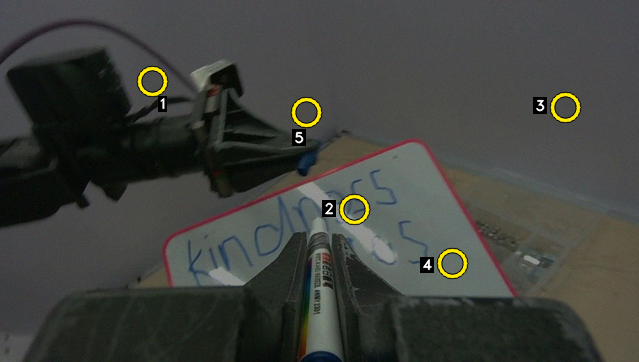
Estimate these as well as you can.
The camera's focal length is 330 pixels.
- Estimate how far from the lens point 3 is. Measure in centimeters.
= 51.1
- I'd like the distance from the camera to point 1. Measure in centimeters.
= 65.0
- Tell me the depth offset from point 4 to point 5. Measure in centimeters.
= 49.3
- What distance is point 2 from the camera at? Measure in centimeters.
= 46.8
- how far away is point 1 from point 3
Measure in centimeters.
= 74.5
